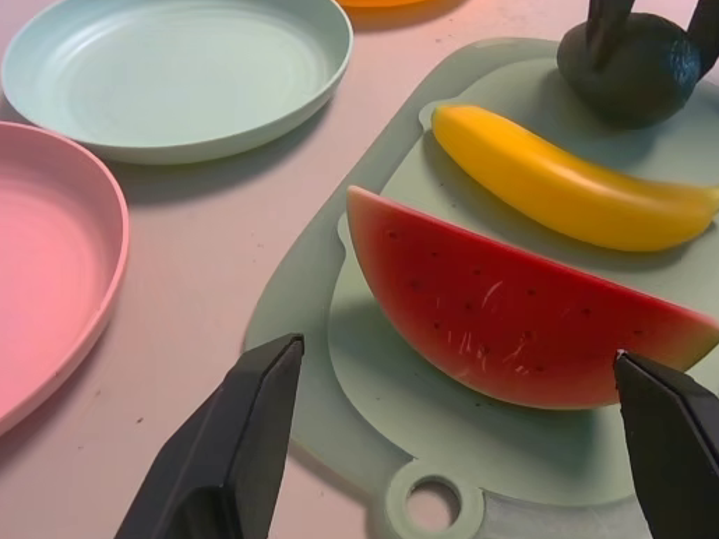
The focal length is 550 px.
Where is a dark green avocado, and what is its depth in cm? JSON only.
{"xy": [651, 73], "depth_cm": 28.5}
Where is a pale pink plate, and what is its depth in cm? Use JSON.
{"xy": [45, 205], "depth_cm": 24.8}
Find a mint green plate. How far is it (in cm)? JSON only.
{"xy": [240, 92], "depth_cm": 31.3}
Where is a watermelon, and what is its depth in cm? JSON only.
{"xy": [529, 330], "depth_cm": 16.9}
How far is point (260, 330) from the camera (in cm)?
22.2
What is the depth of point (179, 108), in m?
0.306
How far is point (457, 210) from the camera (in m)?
0.266
